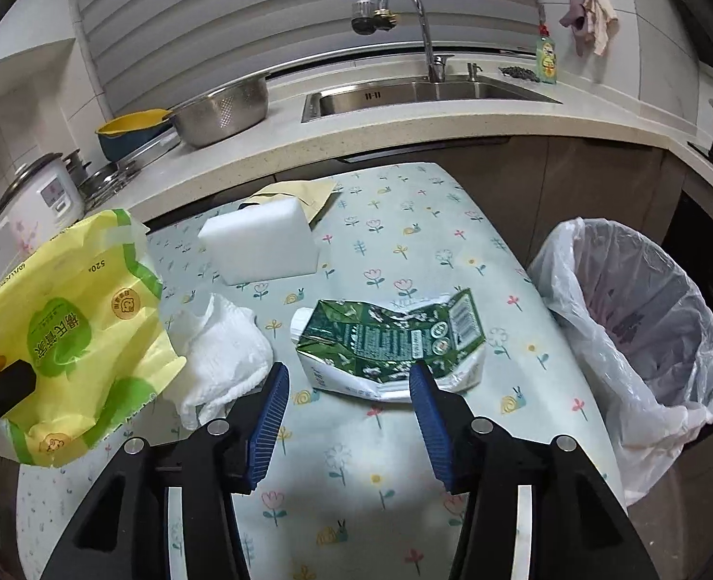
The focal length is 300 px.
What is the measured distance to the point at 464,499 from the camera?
128mm

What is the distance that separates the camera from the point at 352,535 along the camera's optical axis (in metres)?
0.12

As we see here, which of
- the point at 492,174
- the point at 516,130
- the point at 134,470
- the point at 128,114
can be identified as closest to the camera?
the point at 134,470

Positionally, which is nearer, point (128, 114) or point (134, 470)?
point (134, 470)

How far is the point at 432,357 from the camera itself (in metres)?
0.17

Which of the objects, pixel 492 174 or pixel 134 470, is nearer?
pixel 134 470

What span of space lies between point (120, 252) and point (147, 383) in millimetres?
73

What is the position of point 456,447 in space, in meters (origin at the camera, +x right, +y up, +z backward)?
(0.028, -0.043, -0.071)

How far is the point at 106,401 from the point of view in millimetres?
104

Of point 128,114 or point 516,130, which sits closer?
point 516,130

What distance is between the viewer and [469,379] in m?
0.16

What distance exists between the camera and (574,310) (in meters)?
0.17

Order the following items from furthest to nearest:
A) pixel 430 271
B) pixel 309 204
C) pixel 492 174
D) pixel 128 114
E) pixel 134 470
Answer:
pixel 128 114, pixel 492 174, pixel 309 204, pixel 430 271, pixel 134 470

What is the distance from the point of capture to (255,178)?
0.43 meters

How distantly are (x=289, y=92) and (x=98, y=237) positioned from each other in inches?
35.35

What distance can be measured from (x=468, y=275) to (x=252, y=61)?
976 mm

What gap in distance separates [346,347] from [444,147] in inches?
15.40

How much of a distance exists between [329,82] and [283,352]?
0.89 m

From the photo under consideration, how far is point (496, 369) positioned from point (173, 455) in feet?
0.61

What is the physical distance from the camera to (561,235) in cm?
20.9

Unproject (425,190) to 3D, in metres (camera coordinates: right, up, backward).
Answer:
(0.087, 0.125, -0.355)

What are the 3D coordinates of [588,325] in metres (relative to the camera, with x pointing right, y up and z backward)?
(0.157, -0.023, -0.156)

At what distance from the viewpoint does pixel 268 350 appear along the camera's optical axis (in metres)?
0.21
